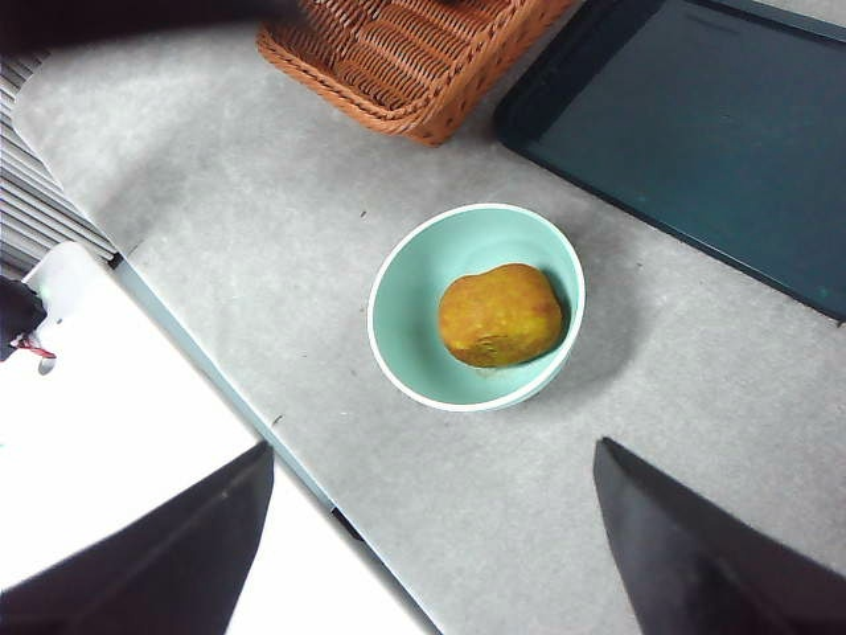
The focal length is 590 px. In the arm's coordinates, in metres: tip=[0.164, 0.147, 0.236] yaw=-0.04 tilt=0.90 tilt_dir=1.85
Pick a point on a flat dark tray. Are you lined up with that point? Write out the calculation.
Flat dark tray: pixel (689, 131)
Where the gripper would land if lowered vertically: (586, 555)
Offset right in the image ≈ 0.090 m
Offset up in the image ≈ 0.242 m
Image right, in the arm's axes = (cos(yaw), sin(yaw)) = (cos(-0.04), sin(-0.04)) = (0.999, -0.040)
Image up, in the arm's axes = (-sin(yaw), cos(yaw)) = (0.040, 0.999)
Move = offset right * image right + offset up * image up = 0.090 * (0.999, -0.040) + 0.242 * (0.040, 0.999) = (0.100, 0.238) m
Target = tip + move = (0.164, 0.147) + (0.100, 0.238) = (0.264, 0.385) m
Distance to move = sqrt(0.100^2 + 0.238^2) = 0.258 m
Lined up (within 0.02 m)? 0.258 >= 0.02, so no
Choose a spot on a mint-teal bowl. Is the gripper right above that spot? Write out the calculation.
Mint-teal bowl: pixel (395, 318)
Where the gripper would land if lowered vertically: (586, 555)
Offset right in the image ≈ -0.087 m
Offset up in the image ≈ 0.124 m
Image right, in the arm's axes = (cos(yaw), sin(yaw)) = (cos(-0.04), sin(-0.04)) = (0.999, -0.040)
Image up, in the arm's axes = (-sin(yaw), cos(yaw)) = (0.040, 0.999)
Move = offset right * image right + offset up * image up = -0.087 * (0.999, -0.040) + 0.124 * (0.040, 0.999) = (-0.082, 0.127) m
Target = tip + move = (0.164, 0.147) + (-0.082, 0.127) = (0.082, 0.274) m
Distance to move = sqrt((-0.082)^2 + 0.127^2) = 0.151 m
Lined up (within 0.02 m)? 0.151 >= 0.02, so no
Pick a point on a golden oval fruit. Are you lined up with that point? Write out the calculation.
Golden oval fruit: pixel (499, 315)
Where the gripper would land if lowered vertically: (586, 555)
Offset right in the image ≈ -0.025 m
Offset up in the image ≈ 0.113 m
Image right, in the arm's axes = (cos(yaw), sin(yaw)) = (cos(-0.04), sin(-0.04)) = (0.999, -0.040)
Image up, in the arm's axes = (-sin(yaw), cos(yaw)) = (0.040, 0.999)
Move = offset right * image right + offset up * image up = -0.025 * (0.999, -0.040) + 0.113 * (0.040, 0.999) = (-0.020, 0.114) m
Target = tip + move = (0.164, 0.147) + (-0.020, 0.114) = (0.144, 0.261) m
Distance to move = sqrt((-0.020)^2 + 0.114^2) = 0.116 m
Lined up (within 0.02 m)? 0.116 >= 0.02, so no
